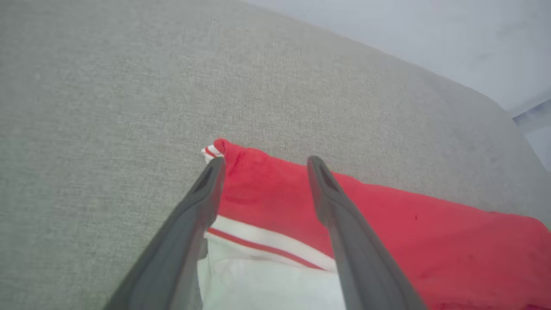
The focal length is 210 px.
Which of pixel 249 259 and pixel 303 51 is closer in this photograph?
pixel 249 259

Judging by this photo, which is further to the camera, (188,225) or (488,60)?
(488,60)

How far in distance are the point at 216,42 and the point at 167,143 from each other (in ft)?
0.493

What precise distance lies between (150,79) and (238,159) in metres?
0.117

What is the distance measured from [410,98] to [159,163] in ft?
1.201

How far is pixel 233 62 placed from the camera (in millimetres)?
248

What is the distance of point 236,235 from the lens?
15.7 centimetres

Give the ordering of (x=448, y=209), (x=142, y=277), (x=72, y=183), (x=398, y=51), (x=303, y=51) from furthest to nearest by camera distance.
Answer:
(x=398, y=51) → (x=303, y=51) → (x=448, y=209) → (x=72, y=183) → (x=142, y=277)

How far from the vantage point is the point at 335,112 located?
0.259m

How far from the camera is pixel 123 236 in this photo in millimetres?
139

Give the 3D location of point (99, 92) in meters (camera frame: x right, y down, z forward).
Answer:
(-0.153, -0.047, 0.179)

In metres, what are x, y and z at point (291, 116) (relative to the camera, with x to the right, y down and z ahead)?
(0.018, -0.034, 0.233)

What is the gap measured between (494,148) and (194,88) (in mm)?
494

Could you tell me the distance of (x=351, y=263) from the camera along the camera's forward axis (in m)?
0.060

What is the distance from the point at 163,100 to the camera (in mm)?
194

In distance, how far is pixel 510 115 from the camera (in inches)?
19.39

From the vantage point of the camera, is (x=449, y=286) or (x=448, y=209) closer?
(x=449, y=286)

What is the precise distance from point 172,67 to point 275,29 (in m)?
0.178

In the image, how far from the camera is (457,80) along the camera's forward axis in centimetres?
71.8

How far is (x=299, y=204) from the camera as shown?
0.179m

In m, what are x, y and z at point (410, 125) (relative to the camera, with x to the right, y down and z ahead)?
(0.192, -0.031, 0.297)

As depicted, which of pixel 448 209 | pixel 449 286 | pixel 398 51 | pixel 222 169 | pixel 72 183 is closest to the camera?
pixel 222 169

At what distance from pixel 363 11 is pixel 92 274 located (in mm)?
684
